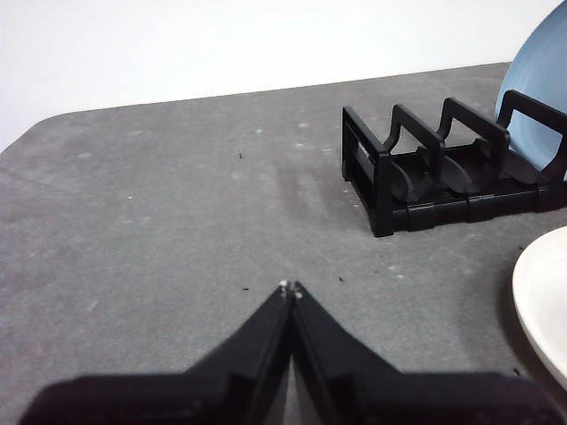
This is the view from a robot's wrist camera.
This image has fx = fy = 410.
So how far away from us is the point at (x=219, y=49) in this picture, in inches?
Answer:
27.8in
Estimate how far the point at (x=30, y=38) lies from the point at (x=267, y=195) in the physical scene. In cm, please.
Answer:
53.1cm
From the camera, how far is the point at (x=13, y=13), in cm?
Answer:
64.3cm
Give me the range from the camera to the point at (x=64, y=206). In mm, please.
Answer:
434mm
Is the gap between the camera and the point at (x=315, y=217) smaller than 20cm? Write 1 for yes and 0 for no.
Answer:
0
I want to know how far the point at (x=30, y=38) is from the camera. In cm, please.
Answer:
66.4cm
